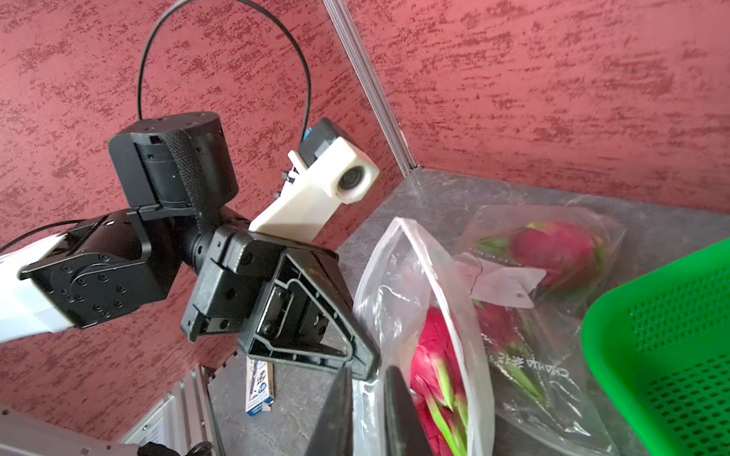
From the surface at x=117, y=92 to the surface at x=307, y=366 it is 24.0 inches.
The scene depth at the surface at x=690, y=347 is 13.1 inches.
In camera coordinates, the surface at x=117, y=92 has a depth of 20.9 inches.
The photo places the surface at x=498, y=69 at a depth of 20.4 inches.
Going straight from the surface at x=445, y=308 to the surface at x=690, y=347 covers 14.9 inches.
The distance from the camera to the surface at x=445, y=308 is 5.6 inches.
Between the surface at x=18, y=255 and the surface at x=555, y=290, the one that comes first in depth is the surface at x=18, y=255.
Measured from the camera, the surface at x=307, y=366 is 7.1 inches away.
